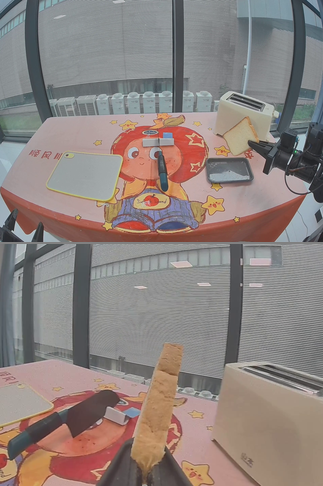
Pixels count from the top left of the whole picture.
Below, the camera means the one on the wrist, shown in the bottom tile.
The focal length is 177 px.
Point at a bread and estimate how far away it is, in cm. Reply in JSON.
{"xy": [158, 410], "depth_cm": 8.2}
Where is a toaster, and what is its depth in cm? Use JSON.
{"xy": [286, 430], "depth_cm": 17.2}
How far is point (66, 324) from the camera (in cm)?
202.6
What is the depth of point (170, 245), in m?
1.27
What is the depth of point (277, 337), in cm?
95.2
